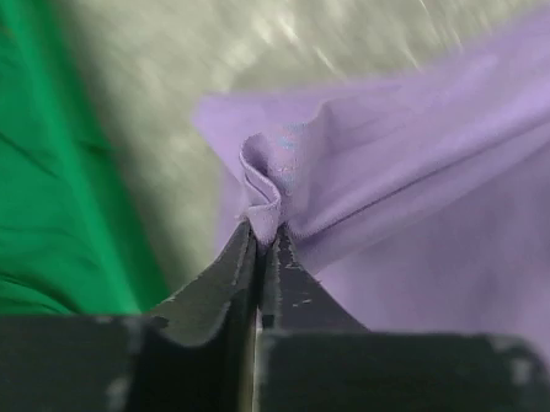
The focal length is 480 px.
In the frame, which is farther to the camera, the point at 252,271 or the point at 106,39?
the point at 106,39

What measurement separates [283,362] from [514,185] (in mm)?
255

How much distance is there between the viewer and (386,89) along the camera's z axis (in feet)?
0.872

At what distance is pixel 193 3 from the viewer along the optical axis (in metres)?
0.307

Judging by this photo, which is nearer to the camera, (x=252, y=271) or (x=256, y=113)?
(x=252, y=271)

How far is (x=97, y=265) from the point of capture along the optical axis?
0.293 metres

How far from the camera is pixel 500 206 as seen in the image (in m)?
0.255

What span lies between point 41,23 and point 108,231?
149mm

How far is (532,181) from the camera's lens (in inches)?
9.88

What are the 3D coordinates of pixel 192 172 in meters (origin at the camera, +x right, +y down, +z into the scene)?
(-0.052, -0.021, 0.304)

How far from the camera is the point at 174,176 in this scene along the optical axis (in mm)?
307

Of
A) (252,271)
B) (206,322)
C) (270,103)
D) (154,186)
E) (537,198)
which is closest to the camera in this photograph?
(206,322)

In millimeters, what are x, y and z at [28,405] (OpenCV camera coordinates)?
(-16, 13, 31)

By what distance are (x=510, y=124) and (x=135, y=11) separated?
24.4 centimetres

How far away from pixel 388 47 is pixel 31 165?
227mm

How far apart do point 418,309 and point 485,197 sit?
71mm

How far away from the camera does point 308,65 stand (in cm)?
28.6

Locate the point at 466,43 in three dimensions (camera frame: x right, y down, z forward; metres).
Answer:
(0.108, -0.091, 0.262)

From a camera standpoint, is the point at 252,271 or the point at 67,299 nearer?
the point at 252,271

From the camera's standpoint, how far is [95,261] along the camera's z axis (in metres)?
0.293

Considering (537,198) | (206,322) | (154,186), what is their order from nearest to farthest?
(206,322)
(537,198)
(154,186)

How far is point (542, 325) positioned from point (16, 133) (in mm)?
324

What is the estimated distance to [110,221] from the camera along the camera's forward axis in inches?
10.32
